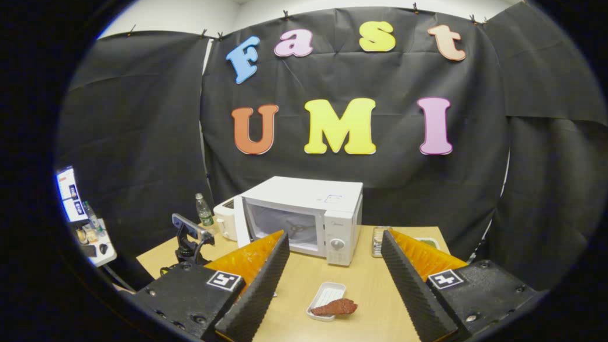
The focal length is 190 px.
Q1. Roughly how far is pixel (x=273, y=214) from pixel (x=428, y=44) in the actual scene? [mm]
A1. 1185mm.

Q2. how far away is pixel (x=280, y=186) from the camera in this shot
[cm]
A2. 76.3cm.

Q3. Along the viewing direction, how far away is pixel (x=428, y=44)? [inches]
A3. 21.9in.

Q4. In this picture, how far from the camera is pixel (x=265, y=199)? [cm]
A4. 64.5cm.

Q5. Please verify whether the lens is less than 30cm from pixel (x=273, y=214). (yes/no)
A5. No.

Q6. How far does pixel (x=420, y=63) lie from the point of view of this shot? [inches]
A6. 24.2in.

